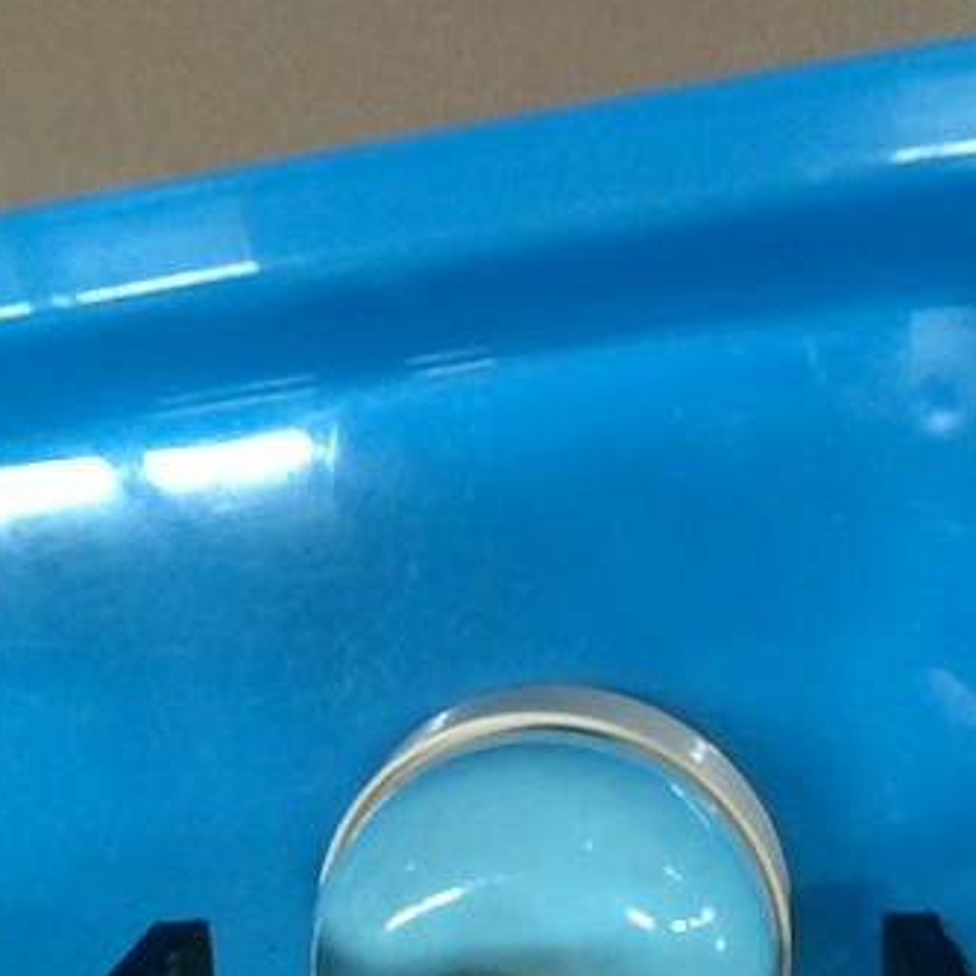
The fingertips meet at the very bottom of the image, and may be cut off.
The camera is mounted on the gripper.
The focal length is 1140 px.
<question>Find: distance between gripper tips and the bell. Use m. Just the number.</question>
<answer>0.041</answer>
